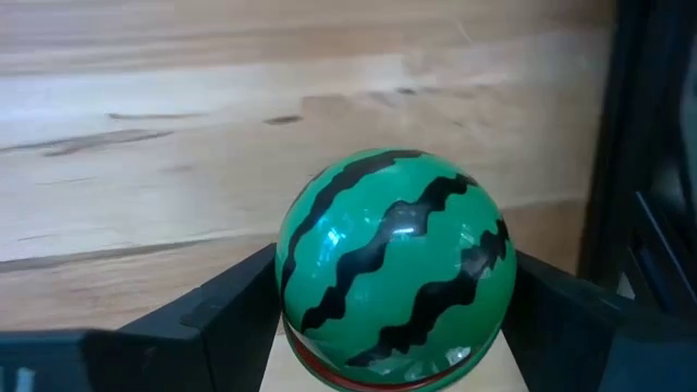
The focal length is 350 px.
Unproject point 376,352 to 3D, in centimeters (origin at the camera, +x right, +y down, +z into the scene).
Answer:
(0.4, 3.1, 7.1)

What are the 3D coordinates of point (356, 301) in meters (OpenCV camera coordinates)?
(0.000, 0.020, 0.068)

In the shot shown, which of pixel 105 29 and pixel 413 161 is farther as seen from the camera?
pixel 105 29

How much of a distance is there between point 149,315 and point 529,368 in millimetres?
82

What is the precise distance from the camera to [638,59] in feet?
0.35

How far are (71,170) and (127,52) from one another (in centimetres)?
4.2

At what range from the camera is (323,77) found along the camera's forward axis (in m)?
0.11

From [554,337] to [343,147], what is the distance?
7.9 cm

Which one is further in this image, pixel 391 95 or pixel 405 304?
pixel 391 95

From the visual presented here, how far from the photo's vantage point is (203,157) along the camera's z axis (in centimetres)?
11.4

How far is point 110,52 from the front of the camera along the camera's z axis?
100 mm

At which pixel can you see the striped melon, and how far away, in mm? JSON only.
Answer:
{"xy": [398, 267], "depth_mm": 68}

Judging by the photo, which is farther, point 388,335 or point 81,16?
point 81,16

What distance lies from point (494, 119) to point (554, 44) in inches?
1.16

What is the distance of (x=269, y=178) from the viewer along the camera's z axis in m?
0.12

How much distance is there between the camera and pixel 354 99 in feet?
0.37

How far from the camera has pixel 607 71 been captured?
4.67 inches

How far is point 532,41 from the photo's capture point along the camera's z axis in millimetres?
113
